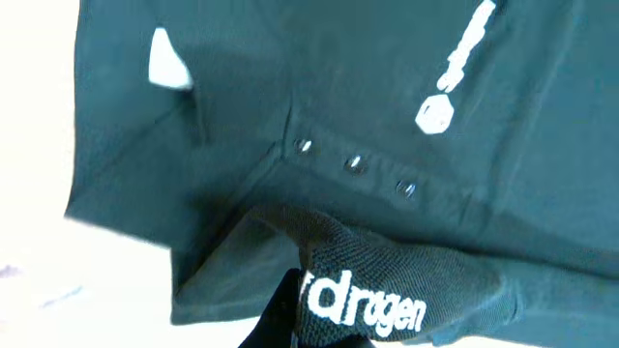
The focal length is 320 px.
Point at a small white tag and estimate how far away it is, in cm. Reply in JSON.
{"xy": [435, 114], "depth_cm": 21.8}
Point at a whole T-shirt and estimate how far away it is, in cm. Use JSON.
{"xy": [407, 116], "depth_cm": 21.5}
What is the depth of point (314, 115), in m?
0.201
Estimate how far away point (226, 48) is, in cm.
18.5
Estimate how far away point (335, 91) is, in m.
0.202
